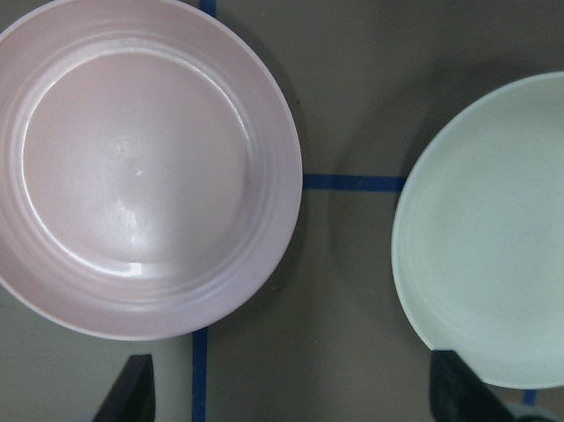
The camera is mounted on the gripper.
(1) If someone accidentally deleted half the image and the part of the pink plate near column 125, row 159 survived, which half went, right or left?
Solution: right
(2) To look directly at the pink plate near column 125, row 159, should a person facing the camera head-on turn right or left?
Solution: right
